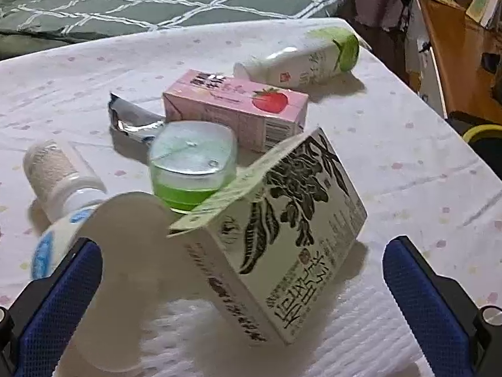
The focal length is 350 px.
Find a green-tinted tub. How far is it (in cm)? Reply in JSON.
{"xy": [192, 165], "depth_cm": 18.9}
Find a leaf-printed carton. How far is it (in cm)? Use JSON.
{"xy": [287, 233], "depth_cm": 16.2}
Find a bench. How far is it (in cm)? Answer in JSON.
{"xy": [440, 137], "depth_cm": 32.6}
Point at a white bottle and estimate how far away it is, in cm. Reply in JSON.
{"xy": [72, 194], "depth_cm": 20.7}
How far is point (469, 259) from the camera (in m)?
0.211
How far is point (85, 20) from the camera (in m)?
1.141
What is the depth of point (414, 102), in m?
0.379
